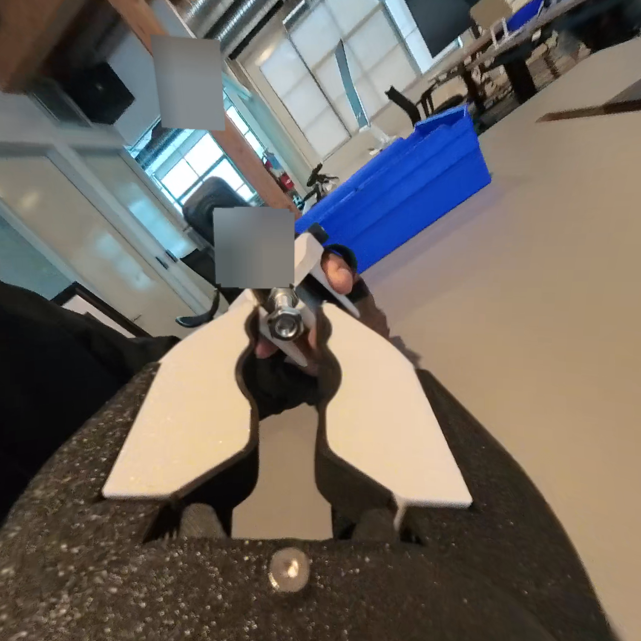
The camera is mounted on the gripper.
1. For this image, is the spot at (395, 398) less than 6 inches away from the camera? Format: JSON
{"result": true}
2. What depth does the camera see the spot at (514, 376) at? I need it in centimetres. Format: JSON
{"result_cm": 22}
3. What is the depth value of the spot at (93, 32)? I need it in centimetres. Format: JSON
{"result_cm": 332}
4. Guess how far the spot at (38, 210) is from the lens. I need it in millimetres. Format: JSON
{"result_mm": 2358}
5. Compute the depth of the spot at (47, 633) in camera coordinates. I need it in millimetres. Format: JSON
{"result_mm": 38}
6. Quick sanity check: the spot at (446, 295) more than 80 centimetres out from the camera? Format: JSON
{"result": false}
